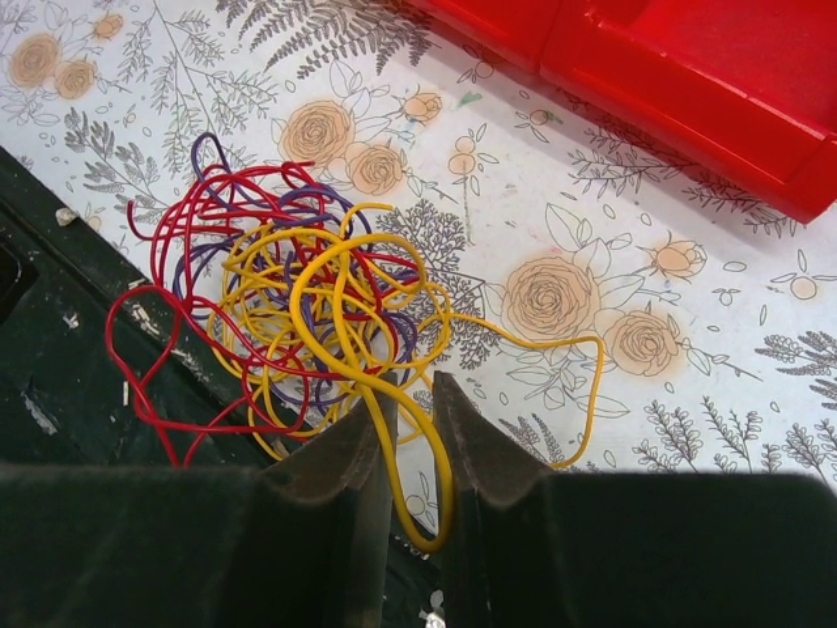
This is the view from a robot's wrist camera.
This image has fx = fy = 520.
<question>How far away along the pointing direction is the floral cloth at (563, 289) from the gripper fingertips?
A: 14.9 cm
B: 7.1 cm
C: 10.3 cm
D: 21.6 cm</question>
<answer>B: 7.1 cm</answer>
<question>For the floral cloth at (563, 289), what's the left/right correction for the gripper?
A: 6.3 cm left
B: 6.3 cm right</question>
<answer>B: 6.3 cm right</answer>
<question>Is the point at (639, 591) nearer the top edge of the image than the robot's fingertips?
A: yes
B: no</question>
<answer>B: no</answer>
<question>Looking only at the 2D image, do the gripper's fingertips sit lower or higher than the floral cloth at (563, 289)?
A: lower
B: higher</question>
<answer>A: lower</answer>
